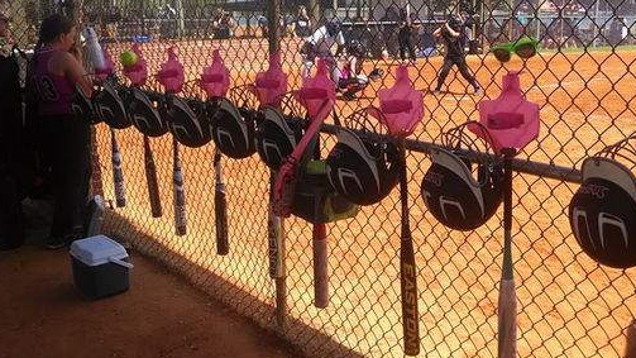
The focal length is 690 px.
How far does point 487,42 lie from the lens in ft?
10.8

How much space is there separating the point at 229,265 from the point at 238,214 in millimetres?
1414

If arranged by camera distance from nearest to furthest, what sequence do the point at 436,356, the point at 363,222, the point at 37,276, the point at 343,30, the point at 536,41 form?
the point at 536,41 < the point at 436,356 < the point at 343,30 < the point at 37,276 < the point at 363,222

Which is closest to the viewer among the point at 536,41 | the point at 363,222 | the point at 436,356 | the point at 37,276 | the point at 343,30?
the point at 536,41

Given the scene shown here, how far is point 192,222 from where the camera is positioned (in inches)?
221

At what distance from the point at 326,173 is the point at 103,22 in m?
3.80

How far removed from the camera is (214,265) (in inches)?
179

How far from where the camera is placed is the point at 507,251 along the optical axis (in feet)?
6.38

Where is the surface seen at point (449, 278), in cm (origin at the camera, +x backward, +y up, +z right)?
(-420, -61, 80)

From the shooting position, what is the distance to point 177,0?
16.2 feet

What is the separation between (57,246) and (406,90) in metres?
3.72

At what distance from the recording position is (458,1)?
269cm

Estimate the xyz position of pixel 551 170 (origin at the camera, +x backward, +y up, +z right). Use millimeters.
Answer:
(-2053, 27, 706)

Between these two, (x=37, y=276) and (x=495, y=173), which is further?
(x=37, y=276)

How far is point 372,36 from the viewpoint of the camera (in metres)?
3.49

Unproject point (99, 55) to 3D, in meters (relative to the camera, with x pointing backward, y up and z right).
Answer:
(-4.59, 0.80, -1.41)

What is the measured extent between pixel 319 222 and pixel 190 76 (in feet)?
11.1

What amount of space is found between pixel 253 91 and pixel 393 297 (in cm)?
157

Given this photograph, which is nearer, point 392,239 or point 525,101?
point 525,101

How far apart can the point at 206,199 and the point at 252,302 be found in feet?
8.69

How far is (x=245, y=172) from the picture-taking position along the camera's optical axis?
7.59m

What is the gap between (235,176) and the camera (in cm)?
744

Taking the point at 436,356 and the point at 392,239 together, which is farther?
the point at 392,239
